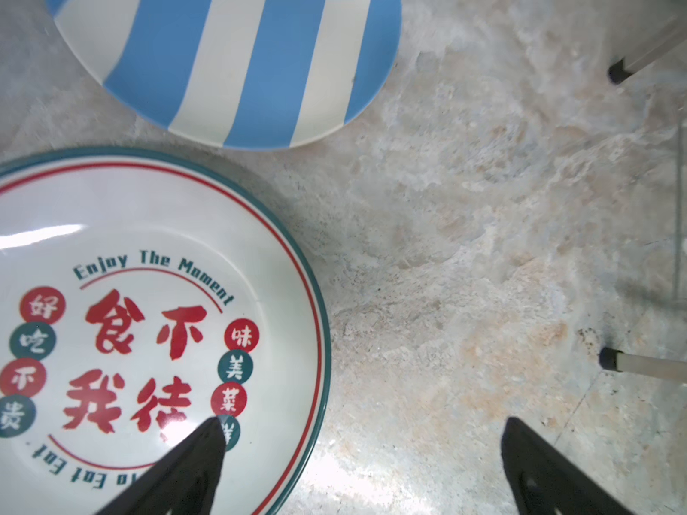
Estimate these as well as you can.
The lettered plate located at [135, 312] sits 0.166 m from the camera.
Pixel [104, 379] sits 0.159 m from the camera.
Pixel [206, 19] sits 0.186 m from the camera.
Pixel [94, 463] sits 0.155 m from the camera.
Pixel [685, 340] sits 0.225 m from the camera.
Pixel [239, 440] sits 0.165 m from the camera.
